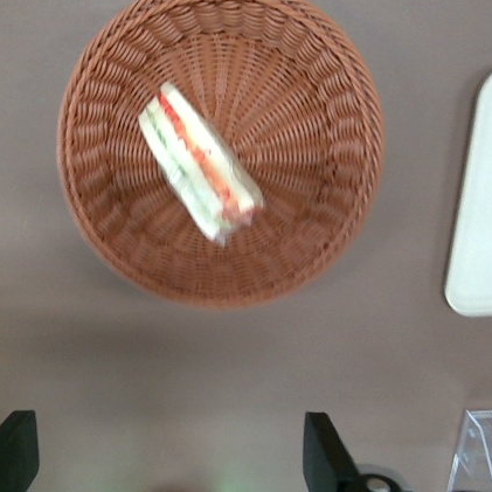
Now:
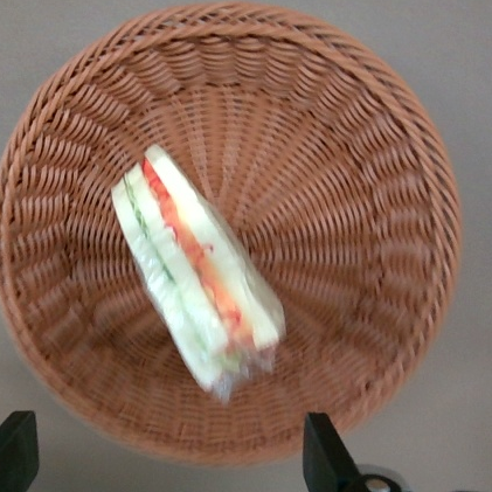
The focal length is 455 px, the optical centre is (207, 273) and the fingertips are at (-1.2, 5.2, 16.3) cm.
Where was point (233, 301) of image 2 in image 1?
[225, 183]
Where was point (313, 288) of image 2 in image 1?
[286, 181]
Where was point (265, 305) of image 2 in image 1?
[247, 187]
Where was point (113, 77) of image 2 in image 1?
[135, 35]
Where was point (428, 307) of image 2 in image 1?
[363, 188]
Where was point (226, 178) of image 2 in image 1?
[218, 103]
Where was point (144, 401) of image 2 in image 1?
[170, 269]
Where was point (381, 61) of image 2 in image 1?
[321, 11]
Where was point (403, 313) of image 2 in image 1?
[348, 194]
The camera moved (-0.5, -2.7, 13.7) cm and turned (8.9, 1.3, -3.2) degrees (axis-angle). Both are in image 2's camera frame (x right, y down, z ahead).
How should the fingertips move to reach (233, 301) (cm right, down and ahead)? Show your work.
In image 1: (225, 183)
Lens distortion: small
Corrected for the turn = (225, 183) rotated by (-8.9, -1.3, 3.2) degrees = (217, 256)
Parallax in y = 256 - 301 = -45 px
Pixels from centre = 256 - 273 = -17 px
Depth = (focal length · move down - pixels from centre · move ahead) / parallax = (455 · (-2.7) - (-17) · 13.7) / (-45) = (-1228.5 - (-232.9)) / (-45) = -995.6 / (-45) = 22.1 cm
Right of the camera = (x - centre x) · depth / focal length = (233 - 207) · 22.1 / 455 = 1.3 cm
Down from the camera = (y - centre y) · depth / focal length = (301 - 273) · 22.1 / 455 = 1.4 cm
Offset = (right, down, depth) - fingertips = (1.3, 1.4, 22.1) - (-1.2, 5.2, 16.3) = (2.5, -3.8, 5.8) cm
Between the fingers? no
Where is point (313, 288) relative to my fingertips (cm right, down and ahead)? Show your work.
In image 1: (286, 181)
Lens distortion: small
Corrected for the turn = (286, 181) rotated by (-8.9, -1.3, 3.2) degrees = (277, 257)
Parallax in x = 277 - 313 = -36 px
Pixels from centre = 277 - 207 = 70 px
Depth = (focal length · move right - pixels from centre · move ahead) / parallax = (455 · (-0.5) - 70 · 13.7) / (-36) = (-227.5 - 959) / (-36) = -1186.5 / (-36) = 33.0 cm
Right of the camera = (x - centre x) · depth / focal length = (313 - 207) · 33.0 / 455 = 7.7 cm
Down from the camera = (y - centre y) · depth / focal length = (288 - 273) · 33.0 / 455 = 1.1 cm
Offset = (right, down, depth) - fingertips = (7.7, 1.1, 33.0) - (-1.2, 5.2, 16.3) = (8.9, -4.1, 16.7) cm
Between the fingers? no
